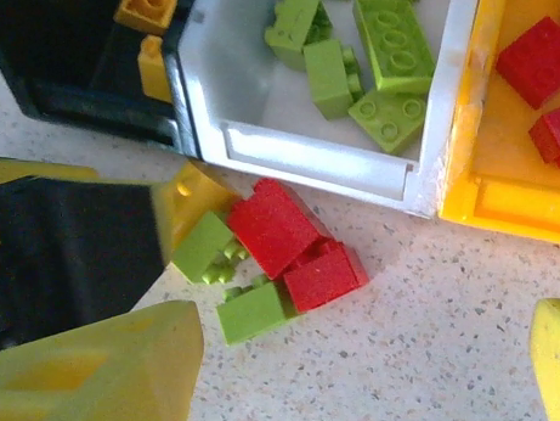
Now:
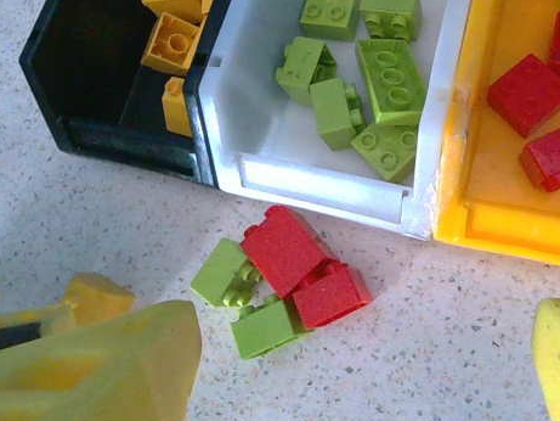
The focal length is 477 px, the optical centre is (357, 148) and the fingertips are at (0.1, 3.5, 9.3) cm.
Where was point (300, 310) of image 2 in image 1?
[292, 293]
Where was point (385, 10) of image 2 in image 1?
out of view
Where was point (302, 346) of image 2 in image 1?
[293, 328]
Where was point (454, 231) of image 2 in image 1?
[462, 209]
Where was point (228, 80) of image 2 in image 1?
[212, 39]
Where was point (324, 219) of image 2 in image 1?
[318, 194]
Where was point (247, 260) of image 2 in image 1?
[233, 238]
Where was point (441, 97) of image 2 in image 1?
[454, 62]
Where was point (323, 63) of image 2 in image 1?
[318, 24]
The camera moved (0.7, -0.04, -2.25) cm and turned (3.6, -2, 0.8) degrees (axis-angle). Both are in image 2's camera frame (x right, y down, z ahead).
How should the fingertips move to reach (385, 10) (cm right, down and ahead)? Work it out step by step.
Match in image 1: out of view, so can't triangulate
Depth ≈ 27.4 cm
Right of the camera = (x − centre x) × depth ÷ focal length = (385 − 357) × 27.4 ÷ 477 = 1.6 cm
Down from the camera = (y − centre y) × depth ÷ focal length = (10 − 148) × 27.4 ÷ 477 = -7.9 cm
From the fingertips = (right, down, depth) − fingertips = (1.6, -7.9, 27.4) − (0.1, 3.5, 9.3) = (1.5, -11.4, 18.1) cm
Would closing now pinch that exact spot? no
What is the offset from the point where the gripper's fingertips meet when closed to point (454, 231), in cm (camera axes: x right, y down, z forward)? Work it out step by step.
Match in image 1: (462, 209)
Lens distortion: small
Corrected for the turn = (462, 209) rotated by (-3.6, 2, -0.8) degrees = (482, 239)
Shift in x = 482 − 454 = 28 px
Pixels from centre = 482 − 357 = 125 px
Depth = (focal length × move right − pixels from centre × move ahead) ÷ shift = (477 × 0.7 − 125 × (-2.25)) ÷ 28 = (333.9 − (-281.25)) ÷ 28 = 615.15 ÷ 28 = 22.0 cm
Right of the camera = (x − centre x) × depth ÷ focal length = (454 − 357) × 22.0 ÷ 477 = 4.5 cm
Down from the camera = (y − centre y) × depth ÷ focal length = (231 − 148) × 22.0 ÷ 477 = 3.8 cm
From the fingertips = (right, down, depth) − fingertips = (4.5, 3.8, 22.0) − (0.1, 3.5, 9.3) = (4.4, 0.3, 12.7) cm
Would closing now pinch that exact spot? no
